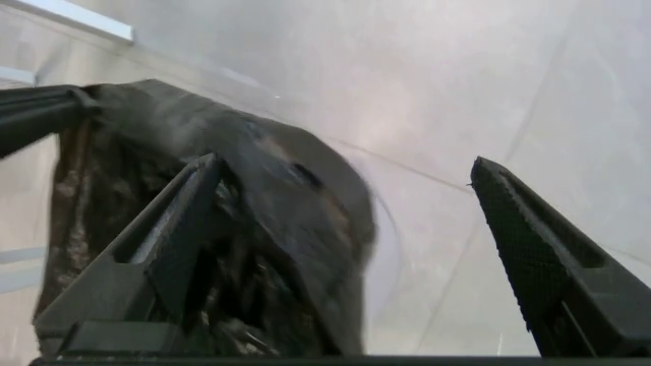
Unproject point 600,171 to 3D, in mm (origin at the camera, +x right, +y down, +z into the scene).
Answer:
(264, -12, 312)

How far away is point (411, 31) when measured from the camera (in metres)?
0.39

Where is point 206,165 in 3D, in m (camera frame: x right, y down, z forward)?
(-0.051, -0.008, 0.142)

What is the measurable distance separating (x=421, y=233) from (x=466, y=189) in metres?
0.07

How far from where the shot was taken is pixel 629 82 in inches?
11.99

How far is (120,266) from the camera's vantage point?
9.0 centimetres

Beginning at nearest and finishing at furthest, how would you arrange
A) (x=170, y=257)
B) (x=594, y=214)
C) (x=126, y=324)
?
(x=126, y=324), (x=170, y=257), (x=594, y=214)

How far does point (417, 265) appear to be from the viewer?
388 millimetres

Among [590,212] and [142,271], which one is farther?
[590,212]

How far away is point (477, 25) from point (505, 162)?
153mm

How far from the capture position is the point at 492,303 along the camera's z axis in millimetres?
354

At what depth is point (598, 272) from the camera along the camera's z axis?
0.09 meters

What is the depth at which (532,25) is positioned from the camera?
338mm

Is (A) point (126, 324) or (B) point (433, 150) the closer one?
(A) point (126, 324)

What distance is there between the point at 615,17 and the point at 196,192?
15.99 inches

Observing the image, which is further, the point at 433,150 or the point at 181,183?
the point at 433,150

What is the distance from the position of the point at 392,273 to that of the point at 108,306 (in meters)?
0.36

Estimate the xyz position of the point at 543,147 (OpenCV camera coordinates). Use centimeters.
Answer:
(22.3, -3.7, 33.3)

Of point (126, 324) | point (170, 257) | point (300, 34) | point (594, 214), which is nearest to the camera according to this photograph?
point (126, 324)

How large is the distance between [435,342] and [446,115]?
0.26 meters

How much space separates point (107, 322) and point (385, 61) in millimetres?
391

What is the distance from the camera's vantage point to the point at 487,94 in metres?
0.36

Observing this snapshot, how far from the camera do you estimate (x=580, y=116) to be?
32.0 cm
